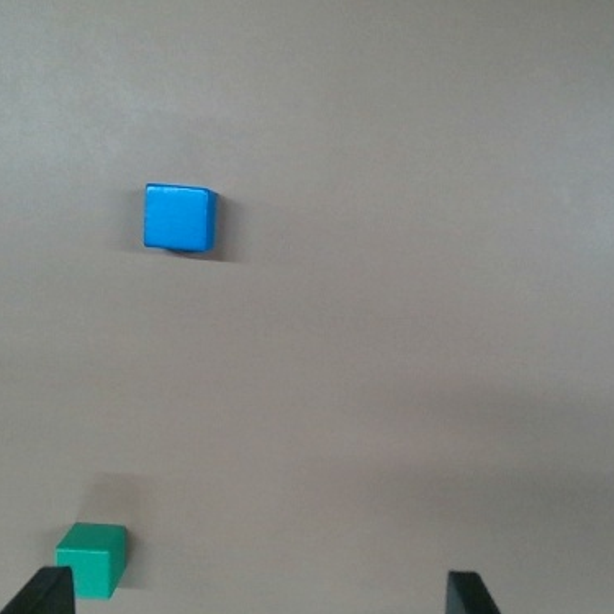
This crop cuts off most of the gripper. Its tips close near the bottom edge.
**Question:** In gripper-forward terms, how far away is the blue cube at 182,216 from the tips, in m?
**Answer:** 0.354 m

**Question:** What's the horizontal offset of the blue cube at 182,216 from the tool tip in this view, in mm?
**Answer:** Left: 85 mm

